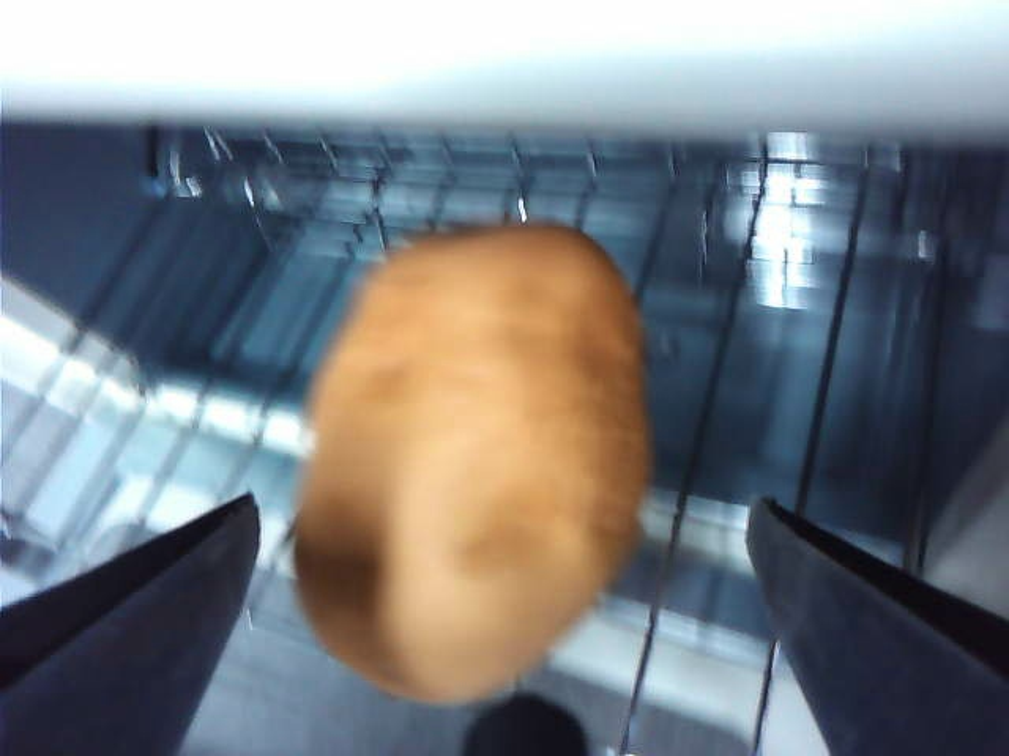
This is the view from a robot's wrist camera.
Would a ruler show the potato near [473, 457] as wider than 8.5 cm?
No
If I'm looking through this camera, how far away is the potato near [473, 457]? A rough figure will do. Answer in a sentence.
Looking through the camera, the potato near [473, 457] is about 10 cm away.
